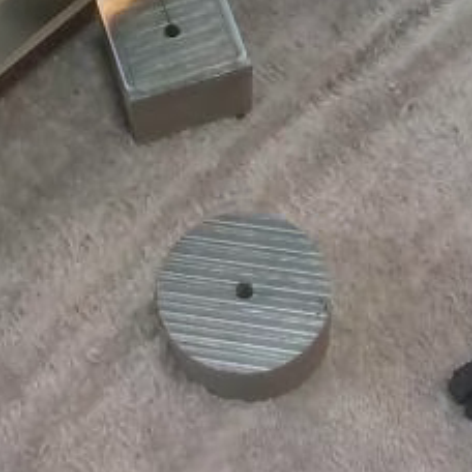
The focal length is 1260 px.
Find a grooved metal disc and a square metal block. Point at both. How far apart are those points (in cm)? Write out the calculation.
Grooved metal disc: at (245, 284), depth ≈ 35.7 cm
Square metal block: at (177, 46), depth ≈ 38.9 cm
Gap across the image ≈ 7.5 cm
Depth gap = 38.9 − 35.7 = 3.2 cm
Distance = √(gap across the image² + depth gap²) = √(7.5² + 3.2²) = 8.2 cm
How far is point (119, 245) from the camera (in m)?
0.398
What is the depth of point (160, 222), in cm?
39.9
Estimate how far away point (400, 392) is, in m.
0.368
